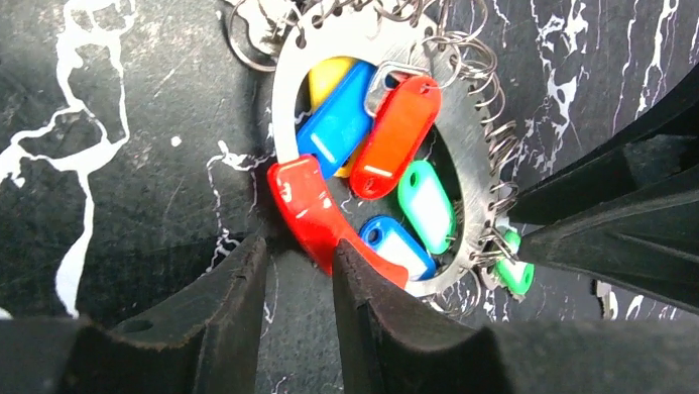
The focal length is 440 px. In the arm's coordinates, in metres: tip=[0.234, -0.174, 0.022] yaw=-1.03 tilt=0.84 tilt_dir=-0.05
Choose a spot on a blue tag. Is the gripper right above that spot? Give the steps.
Blue tag: at (334, 131)
Spot straight below the gripper: (296, 246)
Gap right in the image ≈ 0.012 m
Gap up in the image ≈ 0.038 m
Image right, in the arm's axes = (cos(yaw), sin(yaw)) = (cos(-1.03), sin(-1.03)) = (0.515, -0.857)
Image up, in the arm's axes = (-sin(yaw), cos(yaw)) = (0.857, 0.515)
Move = gap right × image right + gap up × image up = 0.012 × (0.515, -0.857) + 0.038 × (0.857, 0.515) = (0.039, 0.009) m
Target = tip + move = (0.234, -0.174) + (0.039, 0.009) = (0.273, -0.165) m
Length of the move = √(0.039² + 0.009²) = 0.040 m
Lined up (within 0.02 m)? 0.040 ≥ 0.02, so no
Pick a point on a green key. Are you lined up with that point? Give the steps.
Green key: at (423, 199)
Spot straight below the gripper: (296, 246)
Gap right in the image ≈ 0.056 m
Gap up in the image ≈ 0.010 m
Image right, in the arm's axes = (cos(yaw), sin(yaw)) = (cos(-1.03), sin(-1.03)) = (0.515, -0.857)
Image up, in the arm's axes = (-sin(yaw), cos(yaw)) = (0.857, 0.515)
Move = gap right × image right + gap up × image up = 0.056 × (0.515, -0.857) + 0.010 × (0.857, 0.515) = (0.037, -0.043) m
Target = tip + move = (0.234, -0.174) + (0.037, -0.043) = (0.271, -0.217) m
Length of the move = √(0.037² + (-0.043)²) = 0.057 m
Lined up (within 0.02 m)? 0.057 ≥ 0.02, so no
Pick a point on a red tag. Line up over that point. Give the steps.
Red tag: at (408, 111)
Spot straight below the gripper: (296, 246)
Gap right in the image ≈ 0.038 m
Gap up in the image ≈ 0.045 m
Image right, in the arm's axes = (cos(yaw), sin(yaw)) = (cos(-1.03), sin(-1.03)) = (0.515, -0.857)
Image up, in the arm's axes = (-sin(yaw), cos(yaw)) = (0.857, 0.515)
Move = gap right × image right + gap up × image up = 0.038 × (0.515, -0.857) + 0.045 × (0.857, 0.515) = (0.058, -0.009) m
Target = tip + move = (0.234, -0.174) + (0.058, -0.009) = (0.292, -0.183) m
Length of the move = √(0.058² + (-0.009)²) = 0.059 m
Lined up before the move (within 0.02 m)? 0.059 ≥ 0.02, so no
